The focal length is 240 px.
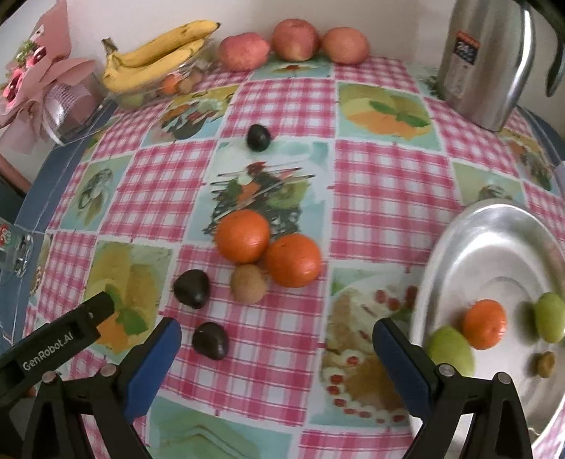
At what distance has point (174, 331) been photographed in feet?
0.308

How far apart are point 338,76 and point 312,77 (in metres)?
0.037

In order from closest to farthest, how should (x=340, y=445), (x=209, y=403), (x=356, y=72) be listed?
(x=340, y=445) < (x=209, y=403) < (x=356, y=72)

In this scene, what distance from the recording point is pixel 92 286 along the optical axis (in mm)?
188

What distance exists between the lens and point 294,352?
0.477ft

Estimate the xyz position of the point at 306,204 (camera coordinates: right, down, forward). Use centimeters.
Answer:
(1.9, -2.0, 19.3)

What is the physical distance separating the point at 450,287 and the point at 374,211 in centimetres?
8.8

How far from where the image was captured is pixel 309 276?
0.146 m

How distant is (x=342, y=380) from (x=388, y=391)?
0.035 meters

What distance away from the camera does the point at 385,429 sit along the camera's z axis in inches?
4.32

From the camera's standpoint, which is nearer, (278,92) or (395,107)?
(395,107)

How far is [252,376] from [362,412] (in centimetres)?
8.2

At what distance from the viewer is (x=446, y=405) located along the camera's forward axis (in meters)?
0.044

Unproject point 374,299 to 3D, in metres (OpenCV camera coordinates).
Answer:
(0.065, 0.048, 0.154)

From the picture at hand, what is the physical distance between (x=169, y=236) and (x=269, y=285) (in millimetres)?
104

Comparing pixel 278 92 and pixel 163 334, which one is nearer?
pixel 163 334

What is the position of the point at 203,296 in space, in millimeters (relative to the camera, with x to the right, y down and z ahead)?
(-55, 46, 154)

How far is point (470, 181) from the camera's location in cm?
18.4

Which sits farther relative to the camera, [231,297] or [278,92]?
[278,92]

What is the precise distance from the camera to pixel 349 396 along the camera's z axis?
12.6cm

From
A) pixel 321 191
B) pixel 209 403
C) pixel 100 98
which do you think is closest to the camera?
pixel 209 403

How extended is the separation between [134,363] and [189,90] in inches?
14.74

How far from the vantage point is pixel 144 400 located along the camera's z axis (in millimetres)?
58
